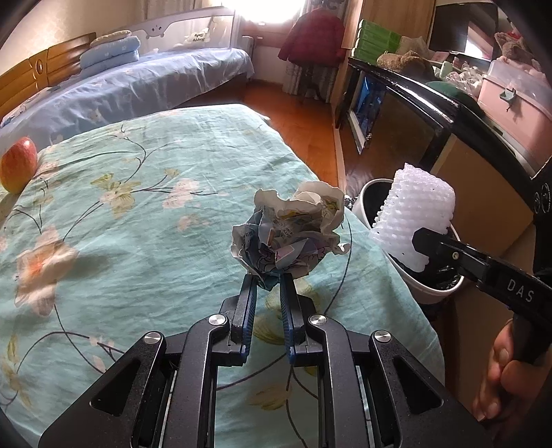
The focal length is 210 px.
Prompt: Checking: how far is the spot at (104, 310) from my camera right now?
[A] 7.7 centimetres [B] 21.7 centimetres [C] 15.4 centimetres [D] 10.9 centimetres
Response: [D]

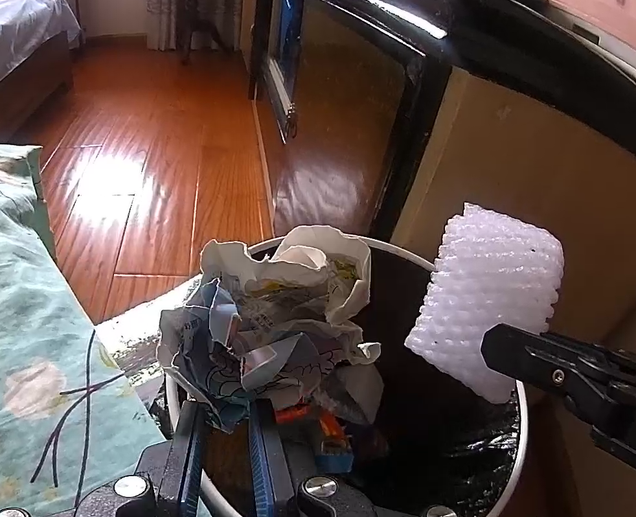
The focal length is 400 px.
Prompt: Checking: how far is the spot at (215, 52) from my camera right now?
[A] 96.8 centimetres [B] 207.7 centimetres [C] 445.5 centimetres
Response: [B]

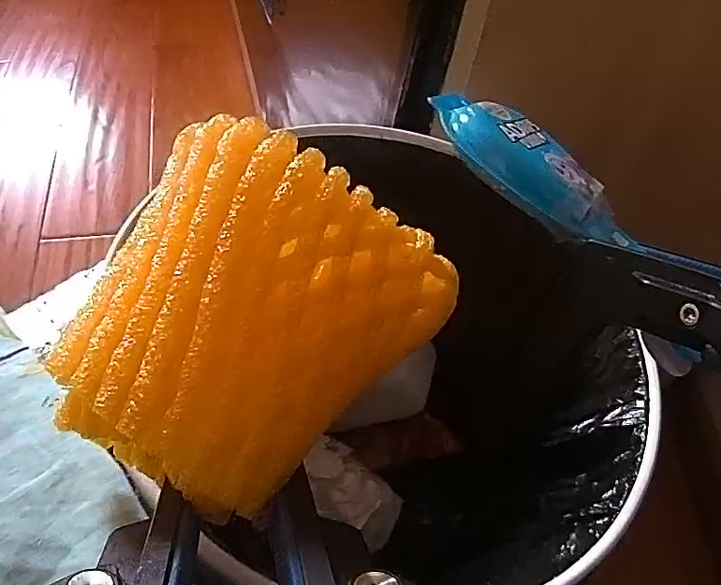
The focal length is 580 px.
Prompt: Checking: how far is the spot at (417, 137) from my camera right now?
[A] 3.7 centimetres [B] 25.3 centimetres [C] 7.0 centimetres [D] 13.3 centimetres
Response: [B]

